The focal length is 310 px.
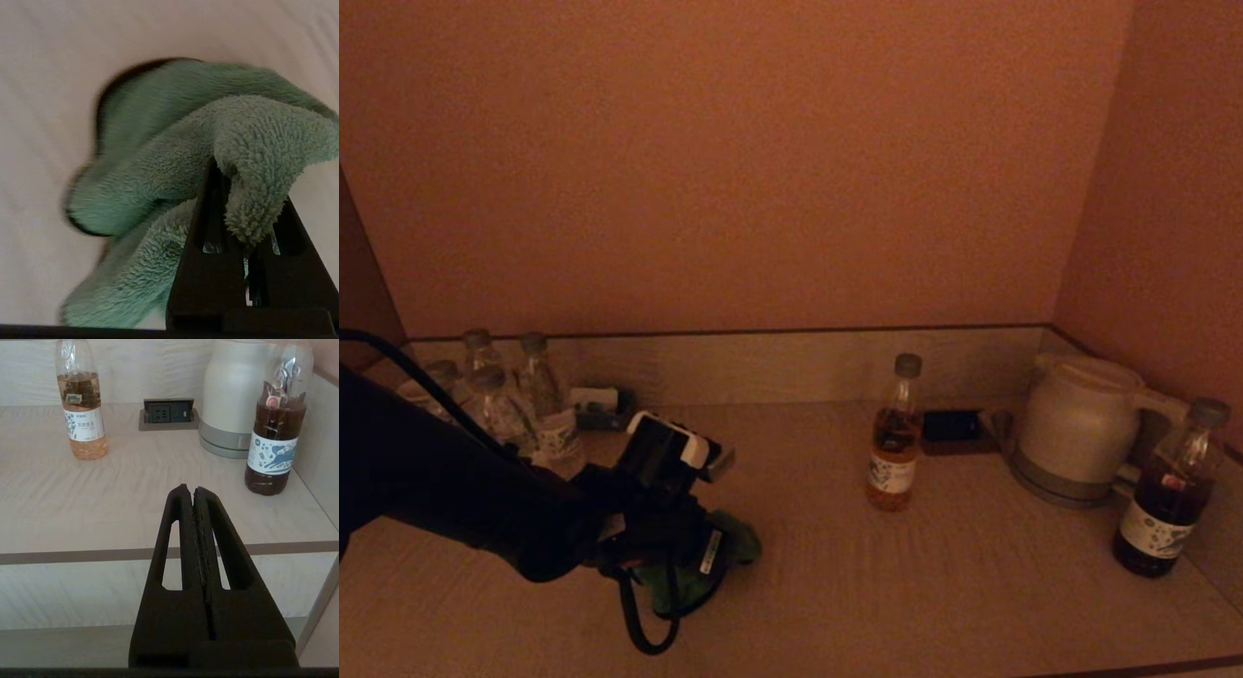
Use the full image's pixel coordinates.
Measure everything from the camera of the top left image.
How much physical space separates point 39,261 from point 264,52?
18.5 cm

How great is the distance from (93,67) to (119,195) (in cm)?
8.7

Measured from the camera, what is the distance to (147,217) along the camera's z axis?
0.163 meters

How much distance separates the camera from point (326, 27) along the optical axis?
0.566 feet

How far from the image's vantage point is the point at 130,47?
0.195 metres

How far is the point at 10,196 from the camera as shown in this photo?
202mm

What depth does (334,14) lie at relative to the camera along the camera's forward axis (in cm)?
17.2

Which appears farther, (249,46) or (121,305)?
(249,46)

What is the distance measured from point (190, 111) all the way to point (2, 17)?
0.148 m

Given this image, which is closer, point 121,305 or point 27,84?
point 121,305

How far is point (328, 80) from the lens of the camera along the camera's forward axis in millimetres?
170

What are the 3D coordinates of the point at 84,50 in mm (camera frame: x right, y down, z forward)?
(-52, -74, 201)

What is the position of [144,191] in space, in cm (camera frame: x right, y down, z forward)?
(-1.2, 1.1, 15.5)

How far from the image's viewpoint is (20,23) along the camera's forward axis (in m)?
0.211

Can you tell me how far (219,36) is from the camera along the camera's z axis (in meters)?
0.185

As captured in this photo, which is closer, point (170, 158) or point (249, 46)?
point (170, 158)

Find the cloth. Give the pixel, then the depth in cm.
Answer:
(173,155), 14.4 cm

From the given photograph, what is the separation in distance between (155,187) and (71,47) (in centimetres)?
11.4
